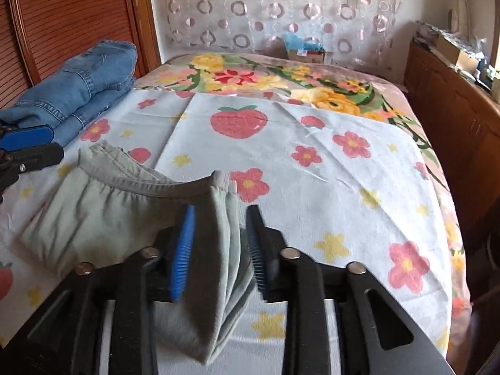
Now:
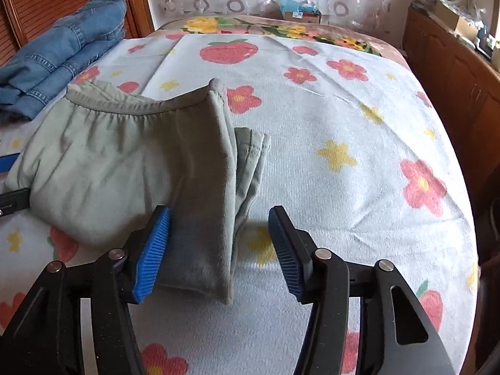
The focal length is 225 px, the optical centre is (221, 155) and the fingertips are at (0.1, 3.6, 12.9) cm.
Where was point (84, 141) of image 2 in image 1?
[100, 214]
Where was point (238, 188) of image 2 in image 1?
[239, 284]
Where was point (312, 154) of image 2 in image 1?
[311, 246]
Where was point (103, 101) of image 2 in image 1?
[117, 176]
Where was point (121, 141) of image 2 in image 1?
[135, 219]
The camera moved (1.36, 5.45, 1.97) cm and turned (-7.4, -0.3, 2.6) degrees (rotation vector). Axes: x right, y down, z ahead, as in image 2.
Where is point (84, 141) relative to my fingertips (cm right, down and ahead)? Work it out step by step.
Same point in image 1: (100, 214)
Lens distortion: too large to triangulate
Depth: about 16.1 cm
Right of the camera: about -11.3 cm
Down from the camera: about -1.1 cm
From the fingertips = (right, down, depth) - fingertips = (-11.3, -1.1, 16.1) - (0.1, 3.6, 12.9) = (-11.4, -4.7, 3.2) cm
If I closed now, would that point be between the fingertips? no
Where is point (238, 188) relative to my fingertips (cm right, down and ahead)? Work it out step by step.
Same point in image 1: (239, 284)
Lens distortion: too large to triangulate
Depth: about 13.8 cm
Right of the camera = (x - centre x) * depth / focal length = (238 - 221) * 13.8 / 225 = 1.0 cm
Down from the camera = (y - centre y) * depth / focal length = (188 - 155) * 13.8 / 225 = 2.0 cm
From the fingertips = (right, down, depth) - fingertips = (1.0, 2.0, 13.8) - (0.1, 3.6, 12.9) = (0.9, -1.6, 0.9) cm
If I closed now, would that point be between the fingertips? maybe
